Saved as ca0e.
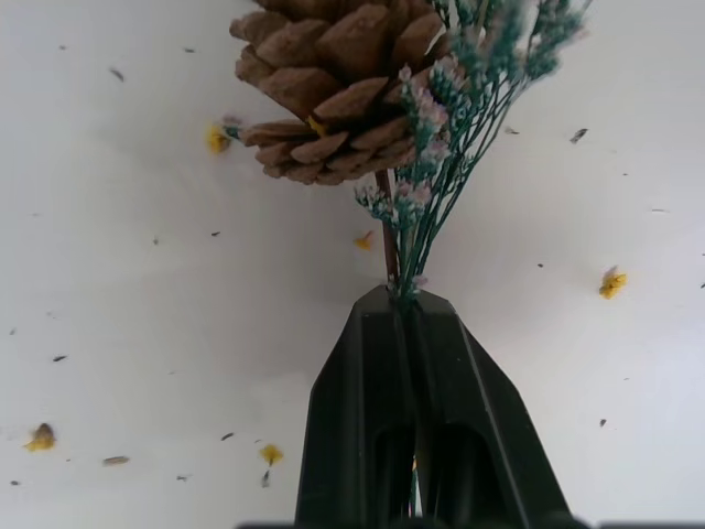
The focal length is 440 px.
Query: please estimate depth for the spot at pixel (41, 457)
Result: approximately 11.5 cm
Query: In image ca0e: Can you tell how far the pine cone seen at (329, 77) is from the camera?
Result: approximately 7.9 cm
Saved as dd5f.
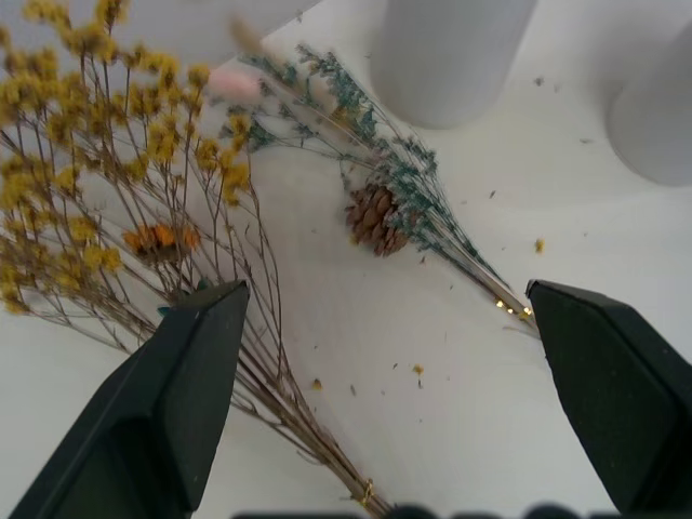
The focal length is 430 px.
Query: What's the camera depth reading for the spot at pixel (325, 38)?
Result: approximately 29.3 cm
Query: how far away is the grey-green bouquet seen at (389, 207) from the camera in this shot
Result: approximately 23.1 cm
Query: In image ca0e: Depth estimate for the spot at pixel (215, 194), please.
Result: approximately 10.8 cm
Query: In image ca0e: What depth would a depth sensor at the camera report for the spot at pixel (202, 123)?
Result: approximately 10.4 cm
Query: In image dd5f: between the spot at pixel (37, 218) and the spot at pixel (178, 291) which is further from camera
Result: the spot at pixel (178, 291)
